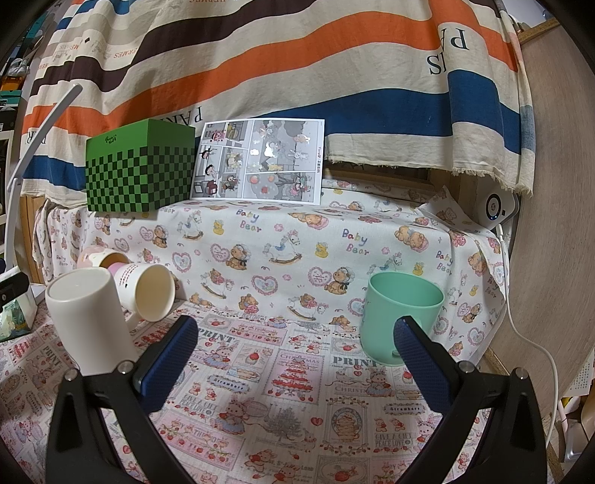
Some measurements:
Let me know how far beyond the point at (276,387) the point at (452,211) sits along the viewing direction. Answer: 14.4 cm.
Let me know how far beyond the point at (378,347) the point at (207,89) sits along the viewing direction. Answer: 13.5 cm.
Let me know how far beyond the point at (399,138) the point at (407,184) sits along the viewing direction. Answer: 11.0 cm.
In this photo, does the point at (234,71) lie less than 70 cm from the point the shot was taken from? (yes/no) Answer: Yes.
